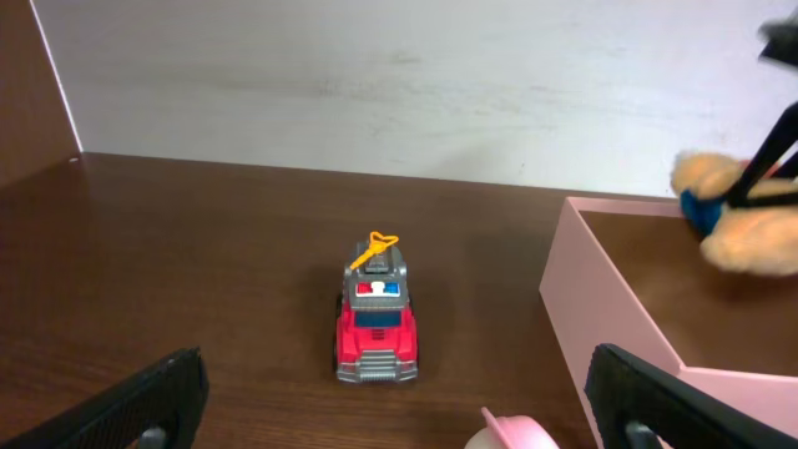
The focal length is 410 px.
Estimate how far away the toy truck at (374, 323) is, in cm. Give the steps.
True span: about 10.6 cm
Edges: (372, 233), (376, 381)
Span in pixels = sqrt((376 - 372)^2 + (381 - 233)^2) = 148 px
Distance from the camera = focal length * true span / span in pixels = 410 * 10.6 / 148 = 29.4 cm
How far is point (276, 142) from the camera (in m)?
0.63
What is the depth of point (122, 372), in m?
0.29
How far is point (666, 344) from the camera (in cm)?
21.1
